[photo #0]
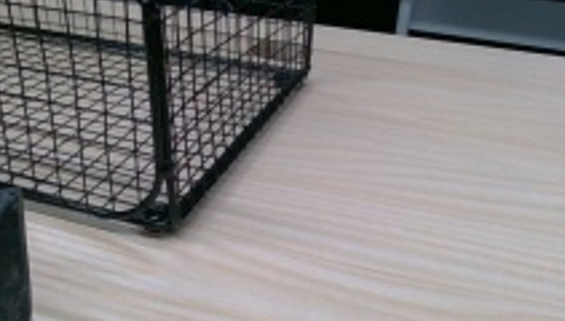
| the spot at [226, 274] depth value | 23.4 centimeters. |
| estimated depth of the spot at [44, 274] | 22.6 centimeters. |
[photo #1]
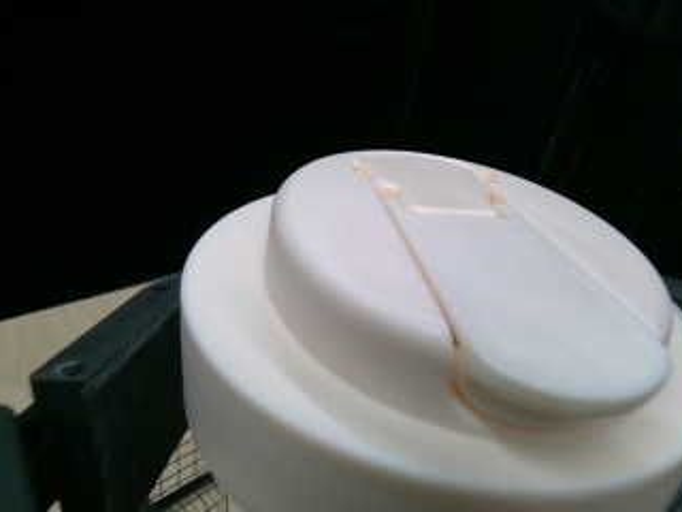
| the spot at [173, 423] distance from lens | 7.8 centimeters. |
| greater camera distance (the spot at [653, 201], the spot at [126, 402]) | The spot at [653, 201]. |
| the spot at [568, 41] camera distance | 127.3 centimeters. |
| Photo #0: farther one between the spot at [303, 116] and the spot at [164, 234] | The spot at [303, 116]. |
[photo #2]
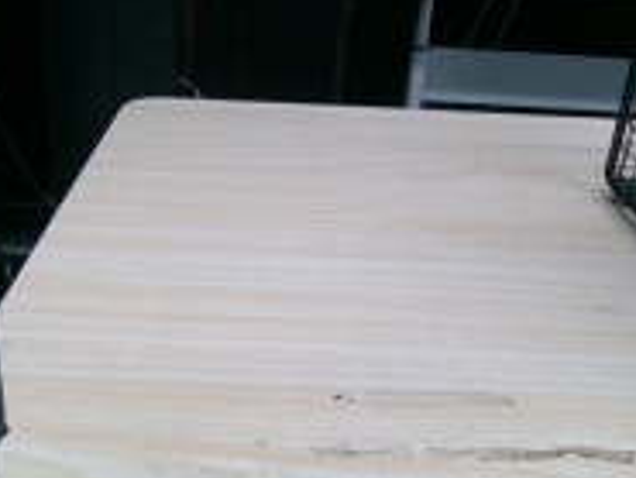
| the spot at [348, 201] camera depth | 37.5 centimeters. |
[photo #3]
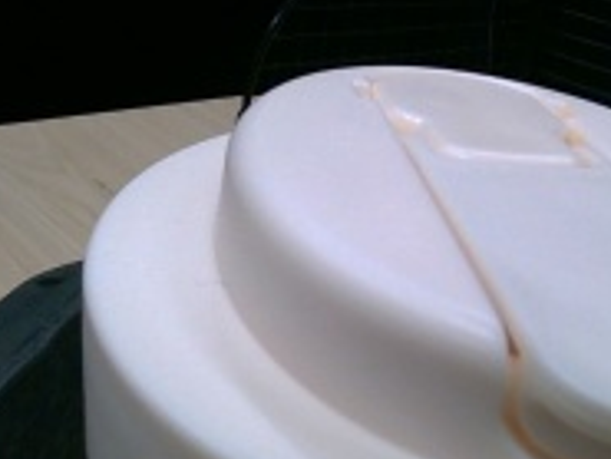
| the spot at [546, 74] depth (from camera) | 164.5 centimeters. |
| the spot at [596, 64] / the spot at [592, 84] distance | 5.7 centimeters. |
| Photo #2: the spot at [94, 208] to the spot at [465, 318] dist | 17.6 centimeters. |
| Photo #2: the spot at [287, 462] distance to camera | 20.9 centimeters. |
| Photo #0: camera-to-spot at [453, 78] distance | 43.9 centimeters. |
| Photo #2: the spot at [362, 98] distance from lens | 209.4 centimeters. |
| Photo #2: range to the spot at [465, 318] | 28.5 centimeters. |
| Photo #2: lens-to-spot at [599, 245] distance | 35.1 centimeters. |
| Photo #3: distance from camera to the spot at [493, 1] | 157.1 centimeters. |
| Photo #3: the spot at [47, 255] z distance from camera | 38.3 centimeters. |
